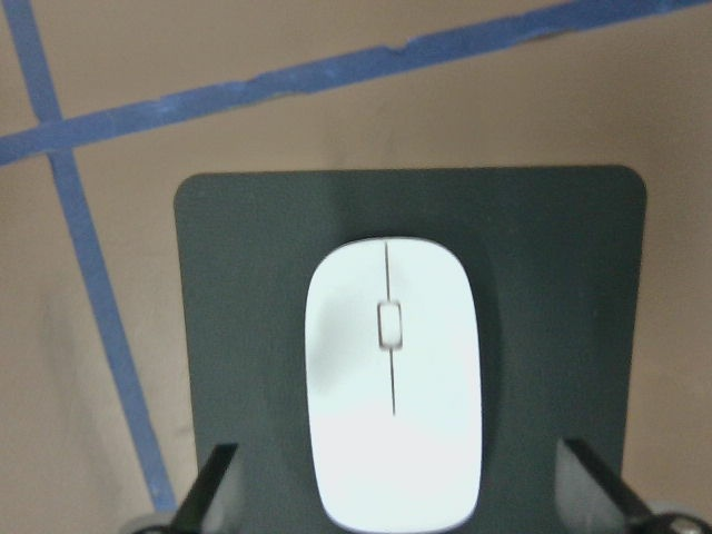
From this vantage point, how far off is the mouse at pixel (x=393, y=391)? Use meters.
0.176 meters
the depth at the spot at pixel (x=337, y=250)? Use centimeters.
17.3 centimeters
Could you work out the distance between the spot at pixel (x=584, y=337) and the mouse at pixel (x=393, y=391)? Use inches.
2.9 inches
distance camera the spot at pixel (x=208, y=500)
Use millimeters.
115 millimeters
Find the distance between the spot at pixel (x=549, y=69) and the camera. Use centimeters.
17.4 centimeters
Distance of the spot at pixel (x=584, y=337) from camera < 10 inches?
yes
